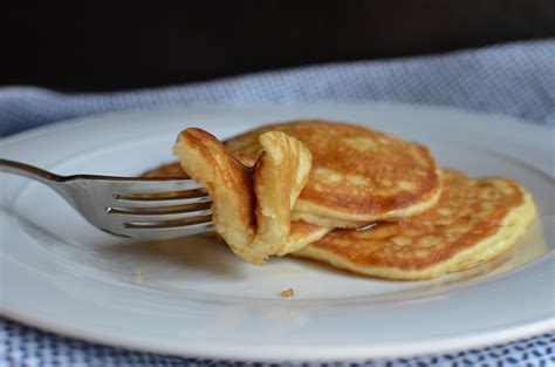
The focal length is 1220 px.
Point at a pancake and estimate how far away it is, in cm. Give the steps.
Location: (434, 233)
Edges: (294, 255), (533, 205)
Span in pixels = sqrt((533 - 294)^2 + (255 - 205)^2) = 244 px
Physical span ≈ 8.7 cm
Depth = focal length * physical span / span in pixels = 1220 * 8.7 / 244 = 43.5 cm
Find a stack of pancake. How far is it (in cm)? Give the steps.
Location: (349, 198)
Edges: (145, 174), (525, 230)
Span in pixels = sqrt((525 - 145)^2 + (230 - 174)^2) = 384 px
Physical span ≈ 13.7 cm
Depth = focal length * physical span / span in pixels = 1220 * 13.7 / 384 = 43.5 cm
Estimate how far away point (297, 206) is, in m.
0.43
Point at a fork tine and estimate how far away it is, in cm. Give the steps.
Location: (155, 215)
Edges: (110, 216), (211, 215)
Span in pixels = sqrt((211 - 110)^2 + (216 - 215)^2) = 101 px
Physical span ≈ 3.6 cm
Depth = focal length * physical span / span in pixels = 1220 * 3.6 / 101 = 43.5 cm
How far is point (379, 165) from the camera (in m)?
0.47
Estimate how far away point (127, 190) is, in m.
0.43
